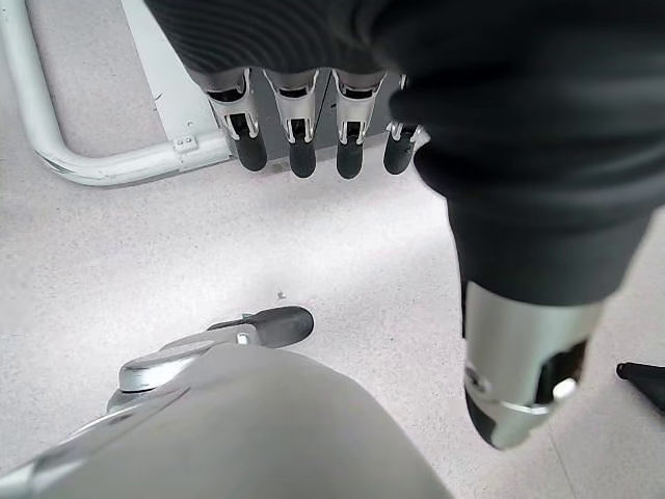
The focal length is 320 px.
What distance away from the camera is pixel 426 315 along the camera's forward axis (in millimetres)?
617

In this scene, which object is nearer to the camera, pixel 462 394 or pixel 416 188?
pixel 462 394

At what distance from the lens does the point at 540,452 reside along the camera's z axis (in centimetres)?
61.3

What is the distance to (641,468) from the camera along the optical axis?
653mm

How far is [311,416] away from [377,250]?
49.9 cm

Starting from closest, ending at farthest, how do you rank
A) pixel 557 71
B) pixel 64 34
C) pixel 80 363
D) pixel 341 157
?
1. pixel 557 71
2. pixel 341 157
3. pixel 80 363
4. pixel 64 34

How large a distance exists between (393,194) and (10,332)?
68.0 cm

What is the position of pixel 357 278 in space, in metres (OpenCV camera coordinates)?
(0.034, 0.019, 0.606)

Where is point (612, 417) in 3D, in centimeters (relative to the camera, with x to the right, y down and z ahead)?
(55.6, 30.4, 66.2)

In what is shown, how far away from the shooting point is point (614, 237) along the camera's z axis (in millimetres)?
54

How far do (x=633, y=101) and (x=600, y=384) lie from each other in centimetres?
84.3

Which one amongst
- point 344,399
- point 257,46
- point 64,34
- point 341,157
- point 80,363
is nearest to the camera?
point 257,46

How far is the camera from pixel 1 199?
527 millimetres

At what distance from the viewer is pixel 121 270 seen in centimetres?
54.0

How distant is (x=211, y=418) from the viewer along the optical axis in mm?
136

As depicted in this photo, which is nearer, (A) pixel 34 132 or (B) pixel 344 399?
(B) pixel 344 399

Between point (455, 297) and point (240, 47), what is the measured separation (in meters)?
0.619

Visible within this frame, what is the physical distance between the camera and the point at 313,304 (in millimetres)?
584

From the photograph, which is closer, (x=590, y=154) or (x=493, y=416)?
(x=590, y=154)

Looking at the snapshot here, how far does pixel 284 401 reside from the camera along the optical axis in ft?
0.485

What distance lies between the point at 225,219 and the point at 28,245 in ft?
1.010

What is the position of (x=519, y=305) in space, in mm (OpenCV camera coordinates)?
(35, 7, 64)

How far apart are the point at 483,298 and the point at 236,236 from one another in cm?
55.8
